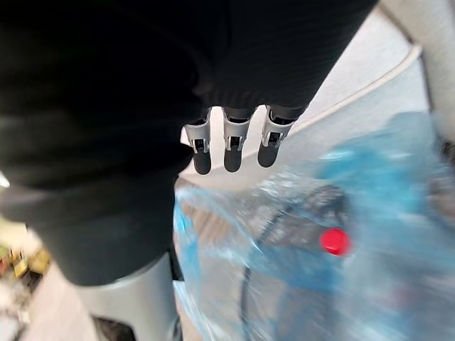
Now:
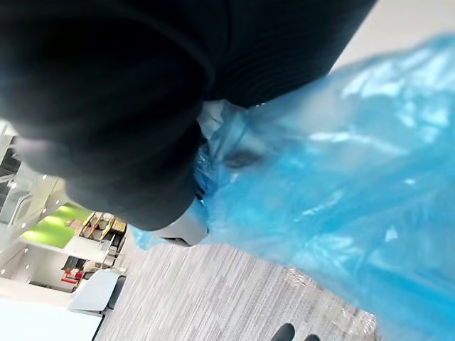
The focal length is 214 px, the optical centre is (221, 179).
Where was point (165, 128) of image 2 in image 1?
on the gripper
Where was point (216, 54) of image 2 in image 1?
on the gripper
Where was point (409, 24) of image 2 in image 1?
out of view
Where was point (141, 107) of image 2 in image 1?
on the gripper
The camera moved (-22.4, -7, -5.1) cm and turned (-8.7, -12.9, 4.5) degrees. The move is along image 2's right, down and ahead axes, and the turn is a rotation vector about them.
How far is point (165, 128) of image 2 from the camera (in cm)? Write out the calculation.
Same point in image 1: it moves with the camera, so can't triangulate
Estimated depth ≈ 6.0 cm
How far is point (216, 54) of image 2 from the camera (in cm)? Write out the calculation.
Same point in image 1: it moves with the camera, so can't triangulate
Estimated depth ≈ 6.4 cm
